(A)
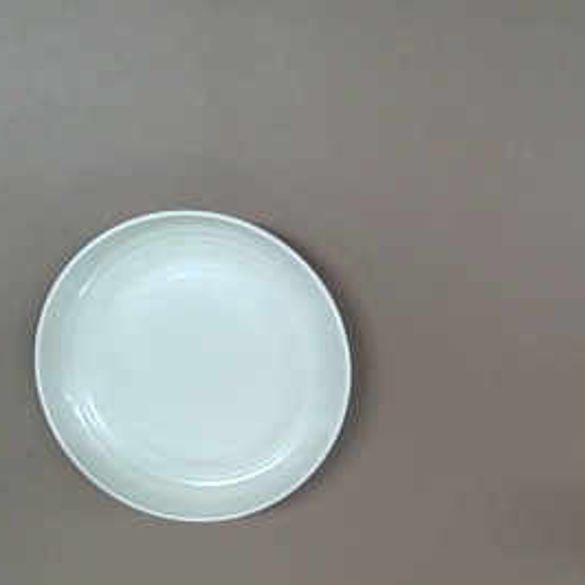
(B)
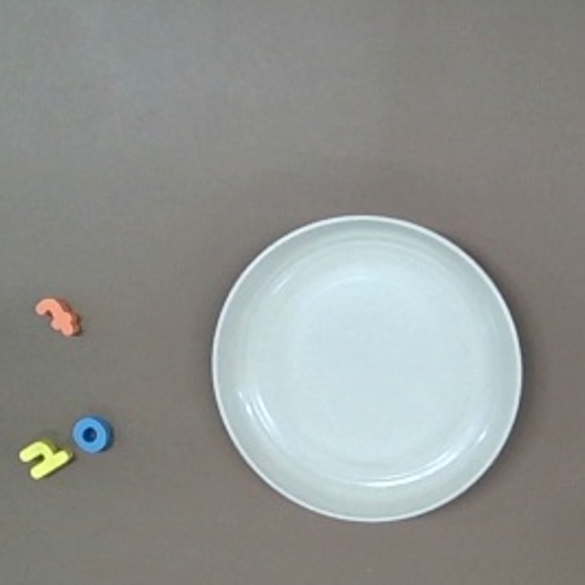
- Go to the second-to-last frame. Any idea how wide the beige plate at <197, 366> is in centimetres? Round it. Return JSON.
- {"result_cm": 20}
